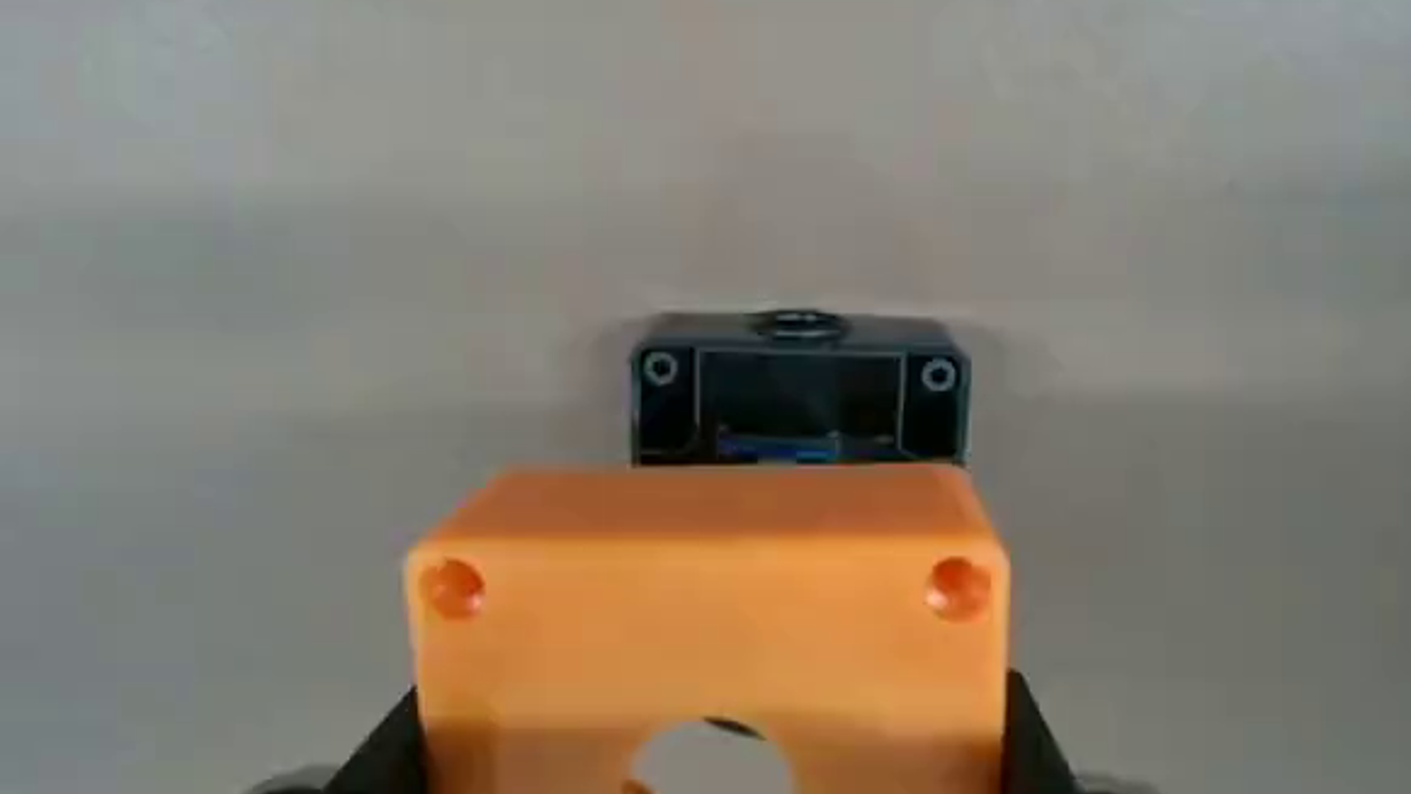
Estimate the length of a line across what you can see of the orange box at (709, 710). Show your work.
Physical span ≈ 7.5 cm
Edge pixels: (421, 710), (1004, 710)
Apparent span = 1004 - 421 = 583 px
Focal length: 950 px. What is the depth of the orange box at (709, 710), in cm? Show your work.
Distance = focal length · physical span / apparent span = 950 · 7.5 / 583 = 12.2 cm
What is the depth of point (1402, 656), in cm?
24.3
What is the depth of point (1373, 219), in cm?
21.4
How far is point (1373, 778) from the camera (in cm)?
25.2
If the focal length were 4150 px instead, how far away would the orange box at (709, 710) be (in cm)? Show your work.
Distance = focal length · physical span / apparent span = 4150 · 7.5 / 583 = 53.4 cm
